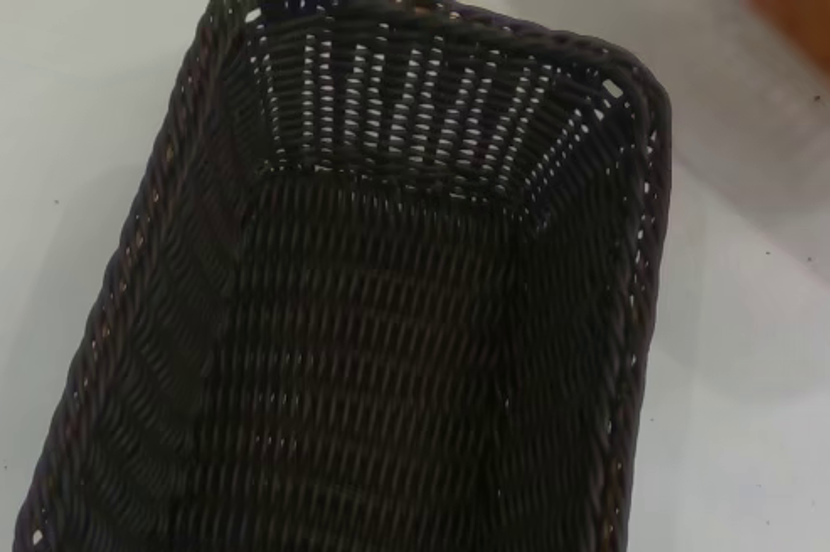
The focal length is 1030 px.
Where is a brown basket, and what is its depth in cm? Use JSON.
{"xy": [359, 369], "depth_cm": 47.0}
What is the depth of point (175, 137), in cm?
41.7
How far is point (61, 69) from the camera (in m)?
0.560
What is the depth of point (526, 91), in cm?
46.7
